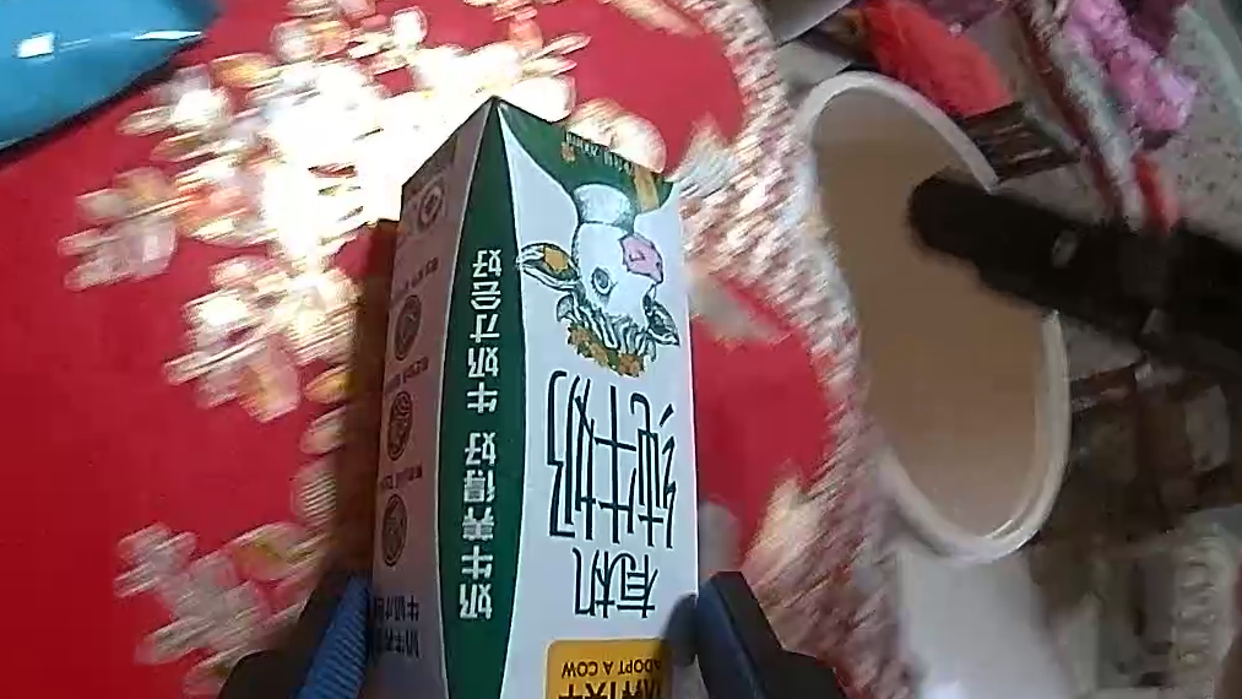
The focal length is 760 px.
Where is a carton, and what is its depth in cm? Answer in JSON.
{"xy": [538, 485], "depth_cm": 10.7}
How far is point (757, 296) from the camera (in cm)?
20.3
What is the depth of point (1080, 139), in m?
1.661
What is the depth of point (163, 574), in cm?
12.2
